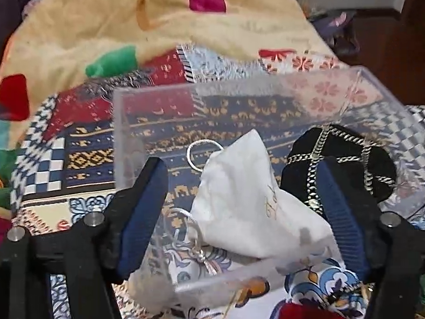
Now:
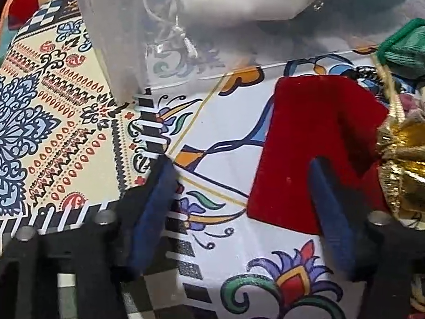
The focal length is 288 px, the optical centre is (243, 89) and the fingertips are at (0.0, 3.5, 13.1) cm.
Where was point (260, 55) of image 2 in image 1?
[265, 263]
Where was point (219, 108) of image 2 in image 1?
[236, 318]
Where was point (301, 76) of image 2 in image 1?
[298, 294]
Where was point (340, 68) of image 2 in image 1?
[330, 273]
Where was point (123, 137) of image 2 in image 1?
out of view
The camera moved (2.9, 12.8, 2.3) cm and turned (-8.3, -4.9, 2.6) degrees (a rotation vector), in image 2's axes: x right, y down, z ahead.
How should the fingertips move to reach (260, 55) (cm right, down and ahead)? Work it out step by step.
Same point in image 1: (265, 263)
Lens distortion: too large to triangulate
Depth by eye ≈ 16.8 cm
Right of the camera = (x - centre x) · depth / focal length = (260 - 243) · 16.8 / 288 = 1.0 cm
Down from the camera = (y - centre y) · depth / focal length = (55 - 89) · 16.8 / 288 = -2.0 cm
Offset = (right, down, depth) - fingertips = (1.0, -2.0, 16.8) - (0.0, 3.5, 13.1) = (1.0, -5.5, 3.7) cm
Between the fingers? no
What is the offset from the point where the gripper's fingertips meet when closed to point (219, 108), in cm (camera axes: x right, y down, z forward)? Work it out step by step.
Same point in image 1: (236, 318)
Lens distortion: too large to triangulate
Depth by eye ≈ 15.4 cm
Right of the camera = (x - centre x) · depth / focal length = (219 - 243) · 15.4 / 288 = -1.3 cm
Down from the camera = (y - centre y) · depth / focal length = (108 - 89) · 15.4 / 288 = 1.0 cm
Offset = (right, down, depth) - fingertips = (-1.3, 1.0, 15.4) - (0.0, 3.5, 13.1) = (-1.3, -2.5, 2.3) cm
Between the fingers? no
